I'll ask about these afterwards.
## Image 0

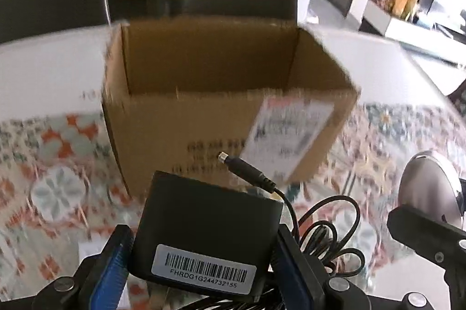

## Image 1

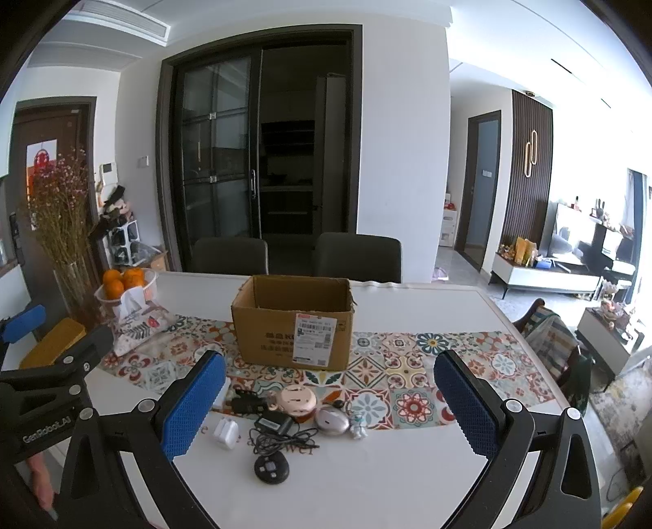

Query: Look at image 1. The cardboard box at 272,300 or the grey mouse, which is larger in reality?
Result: cardboard box
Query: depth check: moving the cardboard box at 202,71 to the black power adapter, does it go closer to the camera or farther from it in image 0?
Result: closer
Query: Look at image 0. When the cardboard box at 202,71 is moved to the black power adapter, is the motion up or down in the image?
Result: down
